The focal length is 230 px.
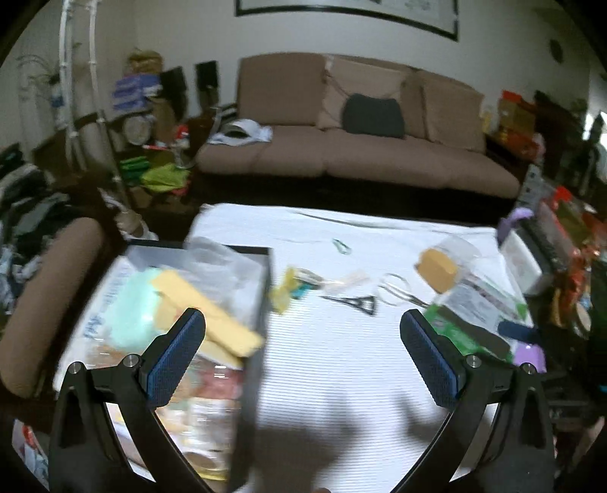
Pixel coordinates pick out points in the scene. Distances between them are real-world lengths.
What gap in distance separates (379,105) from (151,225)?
5.141 feet

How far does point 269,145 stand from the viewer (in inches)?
40.57

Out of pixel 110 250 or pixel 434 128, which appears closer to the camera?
pixel 110 250

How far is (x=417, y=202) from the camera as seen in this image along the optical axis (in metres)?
1.065

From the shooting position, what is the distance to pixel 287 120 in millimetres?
1344

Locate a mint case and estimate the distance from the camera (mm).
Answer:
[133,315], 216 mm

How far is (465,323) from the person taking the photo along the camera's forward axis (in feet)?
1.068

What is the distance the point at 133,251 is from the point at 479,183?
1459mm

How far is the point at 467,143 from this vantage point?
1.226 metres

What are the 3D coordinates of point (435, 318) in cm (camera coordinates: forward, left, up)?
(34.5, -23.2, -12.7)

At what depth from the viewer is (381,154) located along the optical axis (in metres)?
0.992

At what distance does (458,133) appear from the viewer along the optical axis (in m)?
1.212

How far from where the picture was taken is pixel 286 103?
1.296 metres

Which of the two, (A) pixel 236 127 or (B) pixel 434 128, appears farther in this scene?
(B) pixel 434 128

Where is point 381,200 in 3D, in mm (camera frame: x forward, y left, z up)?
(1079, -388, 215)

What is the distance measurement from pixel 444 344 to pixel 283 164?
1.006 meters

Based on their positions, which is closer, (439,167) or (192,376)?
(192,376)

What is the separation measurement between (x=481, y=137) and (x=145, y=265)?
1.994 metres
